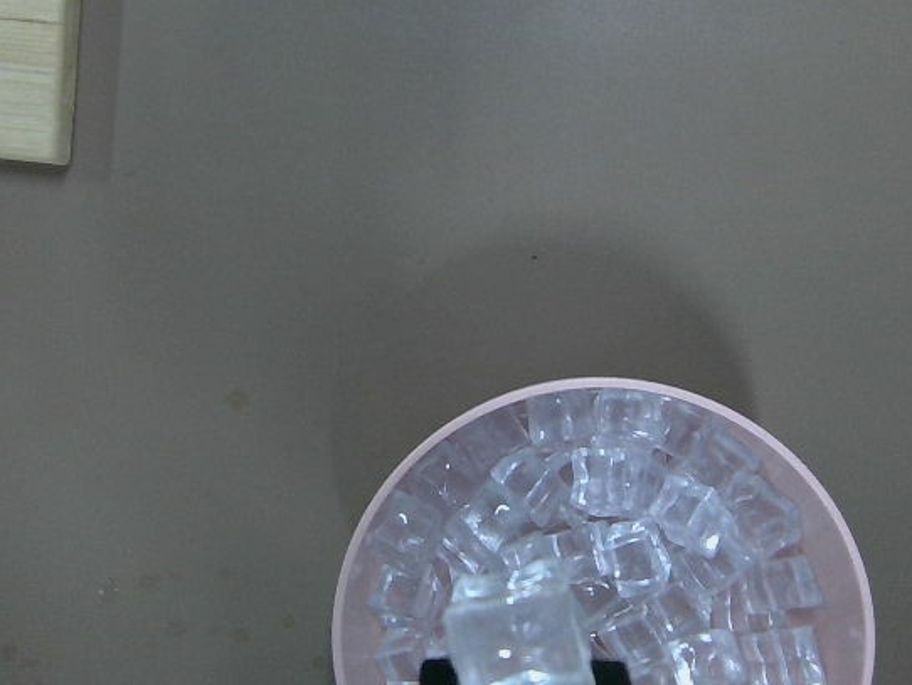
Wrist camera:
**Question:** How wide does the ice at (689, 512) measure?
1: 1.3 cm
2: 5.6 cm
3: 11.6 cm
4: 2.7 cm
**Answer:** 4

